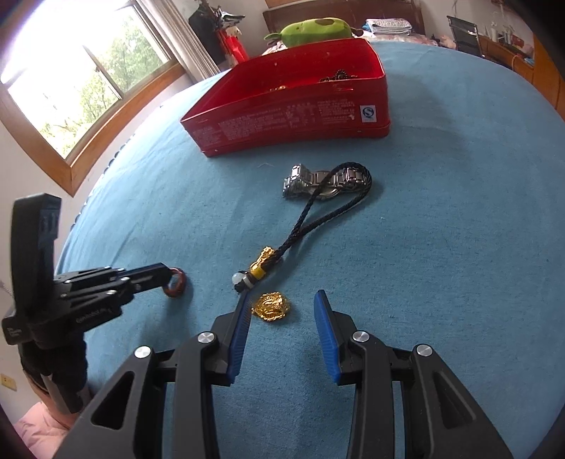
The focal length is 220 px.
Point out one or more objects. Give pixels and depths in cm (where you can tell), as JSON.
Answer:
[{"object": "steel watch", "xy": [301, 175], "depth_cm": 17.3}, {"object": "gold pendant", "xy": [272, 306], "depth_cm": 14.4}, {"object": "black cord charm", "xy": [310, 226]}, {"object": "green plush toy", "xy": [310, 30]}]

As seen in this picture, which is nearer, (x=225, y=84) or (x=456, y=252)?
(x=456, y=252)

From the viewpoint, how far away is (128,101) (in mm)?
1059

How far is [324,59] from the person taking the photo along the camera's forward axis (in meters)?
0.281

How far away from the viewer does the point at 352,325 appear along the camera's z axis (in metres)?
0.088

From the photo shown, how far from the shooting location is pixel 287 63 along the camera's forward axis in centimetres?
30.3

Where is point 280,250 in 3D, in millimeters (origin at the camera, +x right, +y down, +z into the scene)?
(-2, 7, 162)

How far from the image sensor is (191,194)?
24.7 centimetres

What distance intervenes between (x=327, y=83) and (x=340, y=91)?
0.047 feet

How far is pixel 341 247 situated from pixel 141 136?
714 millimetres

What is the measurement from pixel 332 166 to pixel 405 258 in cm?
10.9

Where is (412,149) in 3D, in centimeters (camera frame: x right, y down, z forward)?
(12.7, -8.9, 17.1)

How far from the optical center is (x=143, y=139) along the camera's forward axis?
1.622 ft

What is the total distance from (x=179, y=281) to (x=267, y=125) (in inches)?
7.23

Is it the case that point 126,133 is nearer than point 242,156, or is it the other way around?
point 242,156

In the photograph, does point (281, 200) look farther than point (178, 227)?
No

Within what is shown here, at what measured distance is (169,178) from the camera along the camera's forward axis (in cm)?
29.1

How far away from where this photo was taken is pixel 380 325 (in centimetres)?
12.0
